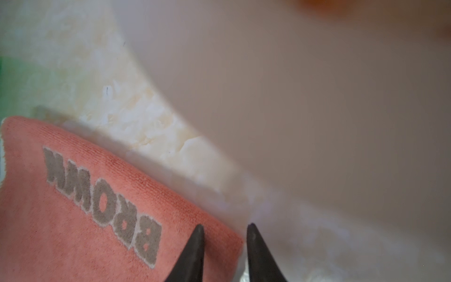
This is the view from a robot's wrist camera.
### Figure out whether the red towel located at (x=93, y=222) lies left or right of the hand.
left

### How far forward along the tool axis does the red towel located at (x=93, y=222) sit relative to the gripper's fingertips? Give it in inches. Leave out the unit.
1.4

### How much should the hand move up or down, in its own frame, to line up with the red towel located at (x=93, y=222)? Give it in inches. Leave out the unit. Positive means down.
1.4

